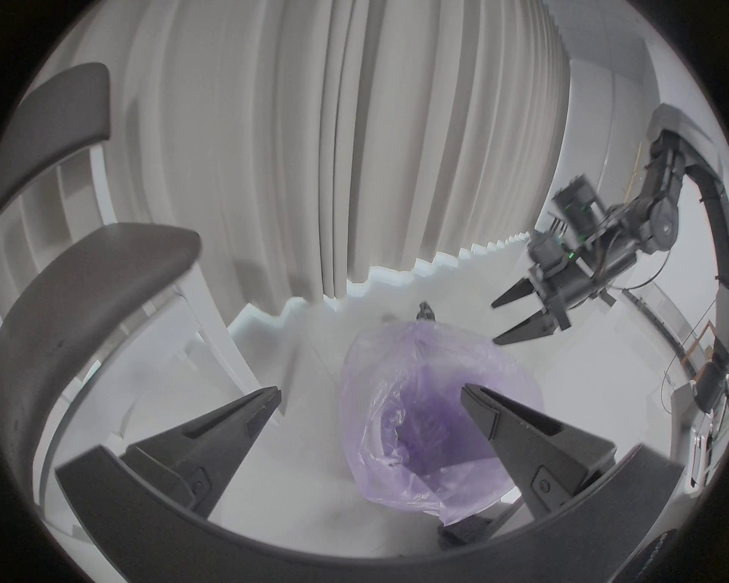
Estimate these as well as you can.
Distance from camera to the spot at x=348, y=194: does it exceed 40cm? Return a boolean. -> true
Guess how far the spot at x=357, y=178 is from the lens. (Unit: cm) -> roughly 56cm
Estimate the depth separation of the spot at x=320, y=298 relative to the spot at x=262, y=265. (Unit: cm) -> roughly 18cm
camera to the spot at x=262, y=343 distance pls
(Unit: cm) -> roughly 56cm
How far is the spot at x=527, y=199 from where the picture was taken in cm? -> roughly 141cm
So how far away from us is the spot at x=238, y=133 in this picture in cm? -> roughly 30cm
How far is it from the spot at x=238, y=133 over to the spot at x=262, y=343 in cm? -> roughly 56cm
